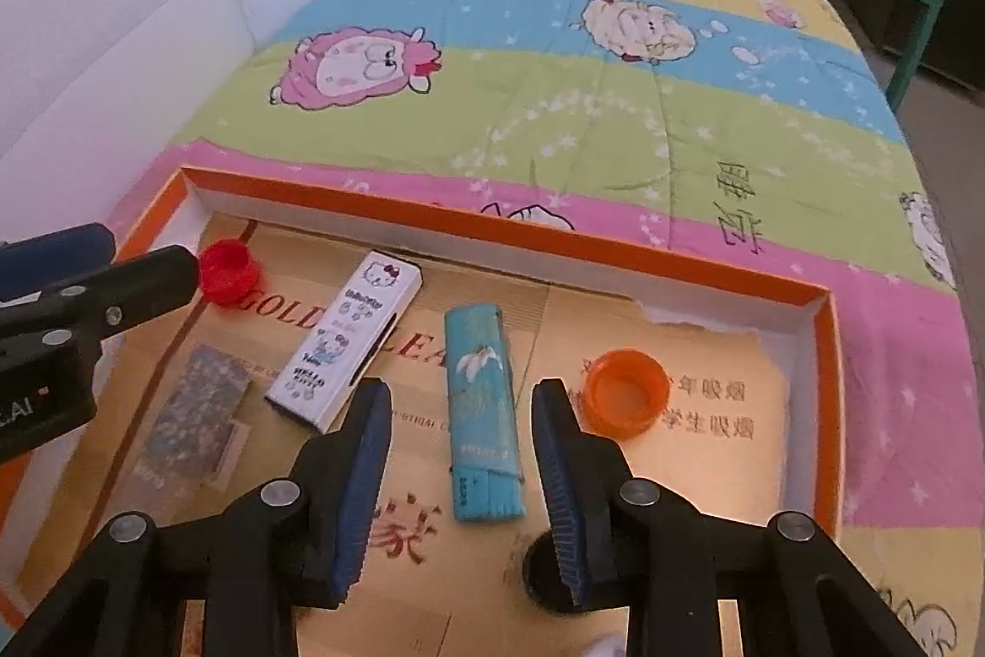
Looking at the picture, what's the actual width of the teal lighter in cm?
Around 2.2 centimeters.
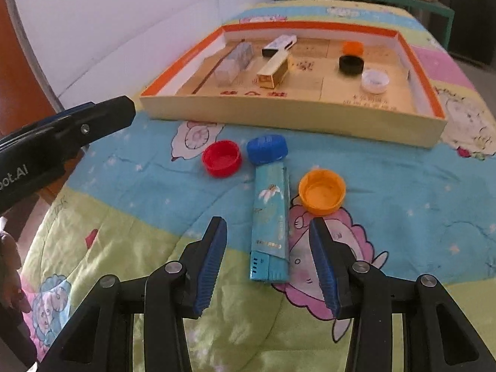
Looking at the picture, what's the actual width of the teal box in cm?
Around 2.1 centimeters.
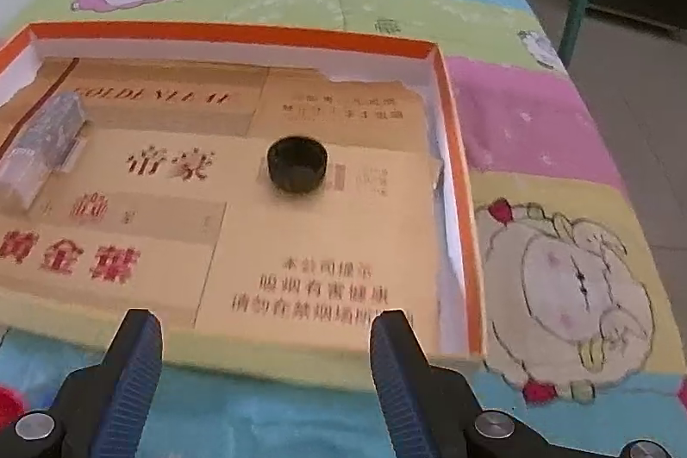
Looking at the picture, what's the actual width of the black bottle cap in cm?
Around 3.0 centimeters.
